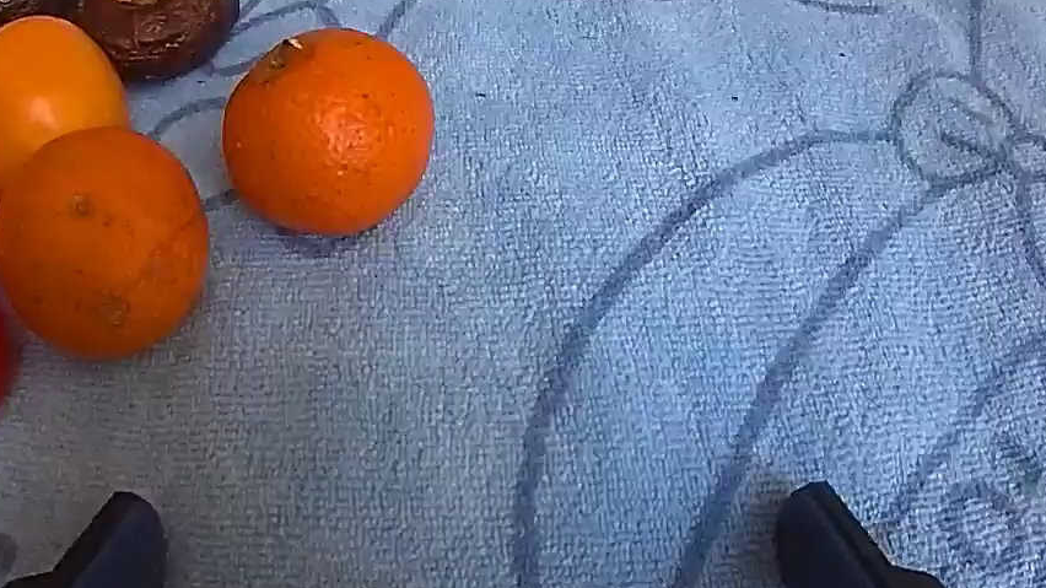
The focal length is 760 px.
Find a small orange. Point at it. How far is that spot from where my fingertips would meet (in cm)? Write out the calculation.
Where the fingertips would meet: pixel (476, 488), depth ≈ 12.9 cm
Small orange: pixel (328, 128), depth ≈ 12.0 cm
Ahead = object depth − fingertip depth = 12.0 − 12.9 = -0.9 cm
Right of the fingertips ≈ -2.4 cm
Down from the fingertips ≈ -6.1 cm
Distance = √(ahead² + right² + down²) = √((-0.9)² + (-2.4)² + (-6.1)²) = 6.6 cm
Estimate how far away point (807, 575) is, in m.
0.094
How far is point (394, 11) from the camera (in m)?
0.179
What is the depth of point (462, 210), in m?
0.143
